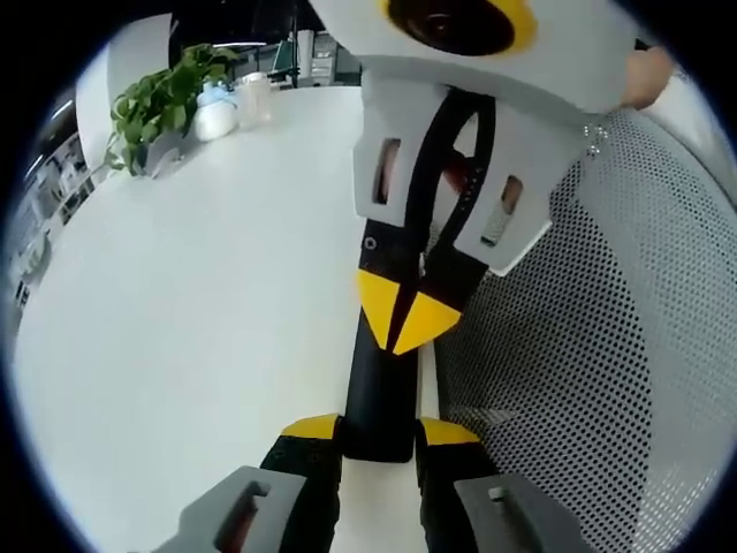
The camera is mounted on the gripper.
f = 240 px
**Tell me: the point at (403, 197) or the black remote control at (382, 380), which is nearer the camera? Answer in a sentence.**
For the point at (403, 197) versus the black remote control at (382, 380), closer to the camera is the point at (403, 197).

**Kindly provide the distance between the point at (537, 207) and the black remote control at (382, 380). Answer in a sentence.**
The real-world distance between the point at (537, 207) and the black remote control at (382, 380) is approximately 0.112 metres.

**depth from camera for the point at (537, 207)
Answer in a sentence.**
Relative to the camera, the point at (537, 207) sits at a depth of 0.072 metres.

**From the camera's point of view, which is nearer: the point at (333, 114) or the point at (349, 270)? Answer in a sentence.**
Looking at the point at (333, 114) and the point at (349, 270), the camera sits closer to the point at (349, 270).

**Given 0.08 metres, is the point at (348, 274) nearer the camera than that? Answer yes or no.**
No

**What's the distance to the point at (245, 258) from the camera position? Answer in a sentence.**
The camera is separated from the point at (245, 258) by 0.186 metres.

